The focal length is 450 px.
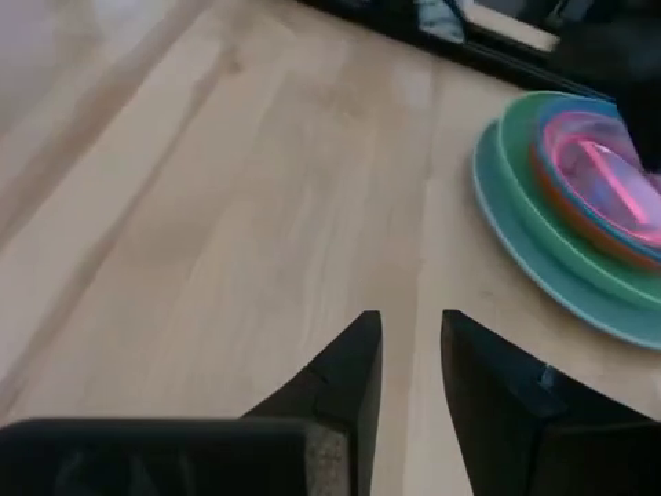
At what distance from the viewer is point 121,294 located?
251mm

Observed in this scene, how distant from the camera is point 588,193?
1.166 feet

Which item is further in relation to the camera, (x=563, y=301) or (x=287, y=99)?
(x=287, y=99)

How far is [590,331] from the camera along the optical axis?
316mm

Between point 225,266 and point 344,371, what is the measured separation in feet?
0.71

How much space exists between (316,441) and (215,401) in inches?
8.31

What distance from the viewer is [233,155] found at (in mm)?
335

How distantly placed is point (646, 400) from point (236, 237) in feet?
0.99

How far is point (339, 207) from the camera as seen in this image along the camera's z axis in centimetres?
33.0

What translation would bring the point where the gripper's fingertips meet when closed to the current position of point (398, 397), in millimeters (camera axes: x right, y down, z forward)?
(20, 66, 145)

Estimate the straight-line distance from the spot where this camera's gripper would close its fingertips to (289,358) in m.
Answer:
0.16

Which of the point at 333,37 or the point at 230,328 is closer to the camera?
the point at 230,328

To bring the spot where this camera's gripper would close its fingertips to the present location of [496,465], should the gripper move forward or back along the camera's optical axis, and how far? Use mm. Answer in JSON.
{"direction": "back", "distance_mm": 38}

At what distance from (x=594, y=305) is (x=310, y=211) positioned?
0.21 m

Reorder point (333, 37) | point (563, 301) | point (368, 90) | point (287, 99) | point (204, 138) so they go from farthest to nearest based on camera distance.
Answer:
1. point (333, 37)
2. point (368, 90)
3. point (287, 99)
4. point (204, 138)
5. point (563, 301)

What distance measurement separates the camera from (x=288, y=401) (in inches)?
2.50

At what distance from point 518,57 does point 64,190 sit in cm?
49.9

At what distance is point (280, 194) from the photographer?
32.2cm

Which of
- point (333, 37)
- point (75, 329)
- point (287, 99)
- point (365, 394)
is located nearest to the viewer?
point (365, 394)

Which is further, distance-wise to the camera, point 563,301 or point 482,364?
point 563,301

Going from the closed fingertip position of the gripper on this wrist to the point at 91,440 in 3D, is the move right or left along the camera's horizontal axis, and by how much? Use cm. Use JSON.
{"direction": "left", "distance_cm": 3.8}

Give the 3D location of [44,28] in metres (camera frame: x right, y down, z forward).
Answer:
(-0.222, -0.172, 0.366)

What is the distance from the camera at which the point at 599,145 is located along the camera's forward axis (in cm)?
39.6

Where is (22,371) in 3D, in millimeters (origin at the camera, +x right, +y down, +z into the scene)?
(-143, 58, 218)

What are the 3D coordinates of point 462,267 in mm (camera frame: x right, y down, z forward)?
(97, 15, 324)

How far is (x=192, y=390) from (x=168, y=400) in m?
0.01

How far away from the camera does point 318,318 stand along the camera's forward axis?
0.889 ft
